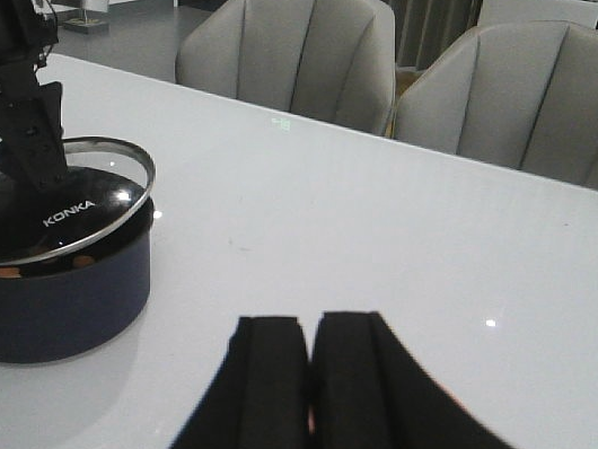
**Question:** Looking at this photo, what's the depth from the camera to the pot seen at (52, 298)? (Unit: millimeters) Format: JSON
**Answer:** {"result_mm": 379}

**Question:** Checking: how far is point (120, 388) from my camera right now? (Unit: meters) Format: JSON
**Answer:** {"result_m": 0.405}

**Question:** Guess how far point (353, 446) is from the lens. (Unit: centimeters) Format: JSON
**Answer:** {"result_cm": 7.7}

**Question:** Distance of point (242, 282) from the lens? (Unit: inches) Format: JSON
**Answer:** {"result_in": 20.6}

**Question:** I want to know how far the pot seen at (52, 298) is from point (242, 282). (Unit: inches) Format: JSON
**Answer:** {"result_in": 7.2}

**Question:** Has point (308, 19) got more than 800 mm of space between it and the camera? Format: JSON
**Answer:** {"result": true}

